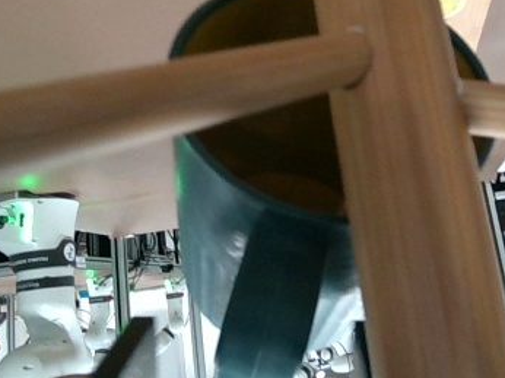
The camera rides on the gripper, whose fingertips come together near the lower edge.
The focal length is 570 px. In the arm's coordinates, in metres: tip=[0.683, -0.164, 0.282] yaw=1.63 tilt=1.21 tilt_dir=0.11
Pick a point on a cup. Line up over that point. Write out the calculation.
Cup: pixel (272, 164)
Spot straight below the gripper: above the image
Error right in the image ~ 0.014 m
Error up in the image ~ 0.014 m (measured parallel to the ground, though from here the point appears below the landing spot)
Image right, in the arm's axes = (cos(yaw), sin(yaw)) = (cos(1.63), sin(1.63)) = (-0.059, 0.998)
Image up, in the arm's axes = (-sin(yaw), cos(yaw)) = (-0.998, -0.059)
Move = error right * image right + error up * image up = 0.014 * (-0.059, 0.998) + 0.014 * (-0.998, -0.059) = (-0.015, 0.013) m
Goal = tip + move = (0.683, -0.164) + (-0.015, 0.013) = (0.668, -0.151) m
Distance to move = sqrt((-0.015)**2 + 0.013**2) = 0.01985 m
Already lined up (within 0.02 m)? 0.01985 < 0.02, so yes
